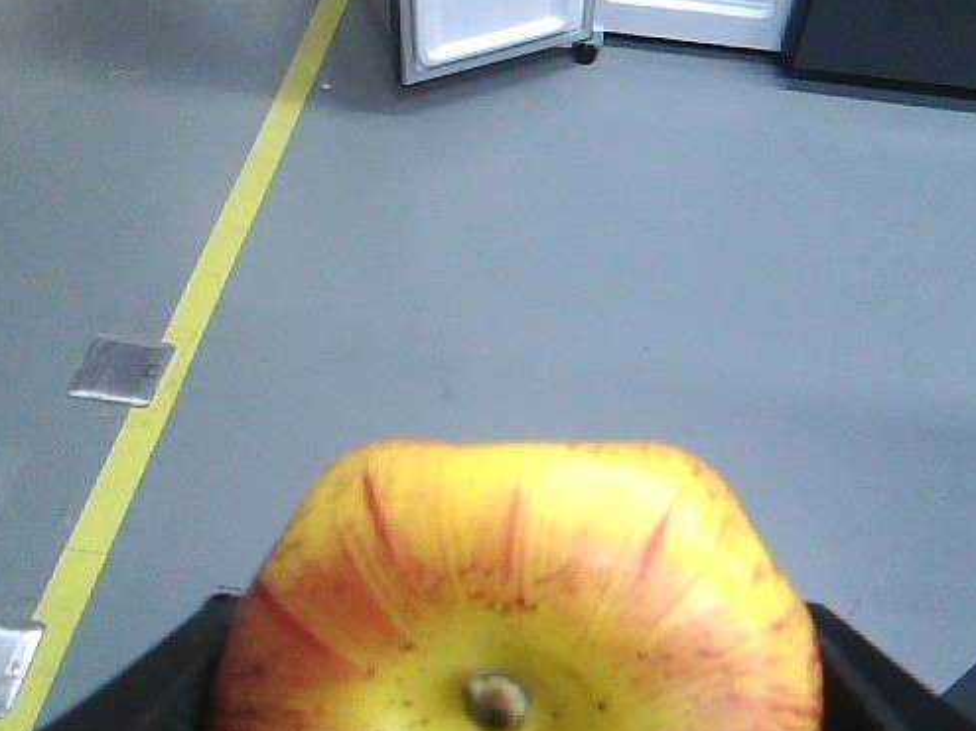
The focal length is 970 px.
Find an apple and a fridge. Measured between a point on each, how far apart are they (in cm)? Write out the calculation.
Apple: at (517, 688), depth ≈ 10.2 cm
Fridge: at (456, 28), depth ≈ 168.7 cm
Gap across the image ≈ 72.7 cm
Depth gap = 168.7 - 10.2 = 158.5 cm
Total distance = sqrt(gap across the image^2 + depth gap^2) = sqrt(72.7^2 + 158.5^2) = 174.4 cm
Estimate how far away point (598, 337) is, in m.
1.465
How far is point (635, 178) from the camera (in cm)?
168.2
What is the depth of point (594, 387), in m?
1.409
